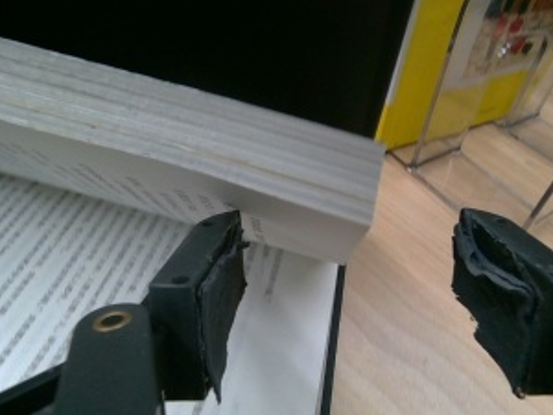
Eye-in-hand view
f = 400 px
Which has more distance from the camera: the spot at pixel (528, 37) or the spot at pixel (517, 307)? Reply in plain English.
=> The spot at pixel (528, 37) is further away.
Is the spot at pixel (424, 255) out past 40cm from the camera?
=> no
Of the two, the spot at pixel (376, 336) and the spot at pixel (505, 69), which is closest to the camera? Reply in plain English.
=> That's the spot at pixel (376, 336).
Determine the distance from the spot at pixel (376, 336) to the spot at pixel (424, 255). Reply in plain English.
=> Best guess: 5.8cm.
